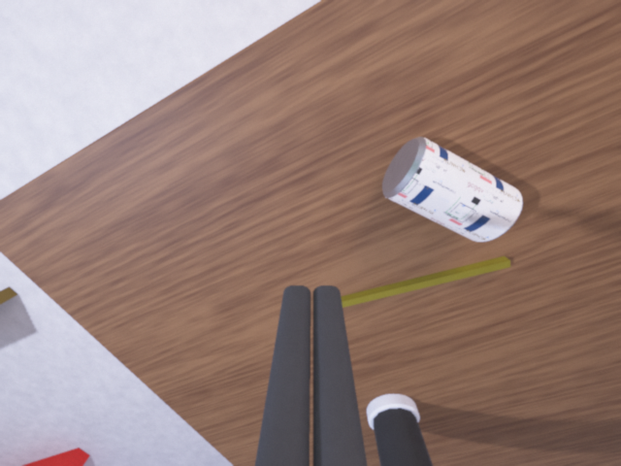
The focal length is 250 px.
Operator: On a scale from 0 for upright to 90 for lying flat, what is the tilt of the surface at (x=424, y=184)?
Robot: 83 deg
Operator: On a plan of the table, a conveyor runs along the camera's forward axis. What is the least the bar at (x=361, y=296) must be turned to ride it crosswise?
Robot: 18 deg
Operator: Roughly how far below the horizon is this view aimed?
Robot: 66 deg
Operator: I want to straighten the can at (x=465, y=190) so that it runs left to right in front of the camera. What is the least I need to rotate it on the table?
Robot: 25 deg
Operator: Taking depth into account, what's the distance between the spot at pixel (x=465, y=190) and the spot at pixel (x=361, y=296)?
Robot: 0.186 metres
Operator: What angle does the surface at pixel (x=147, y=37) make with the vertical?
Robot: 90 deg
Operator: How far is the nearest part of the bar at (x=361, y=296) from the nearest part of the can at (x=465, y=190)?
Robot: 0.062 metres
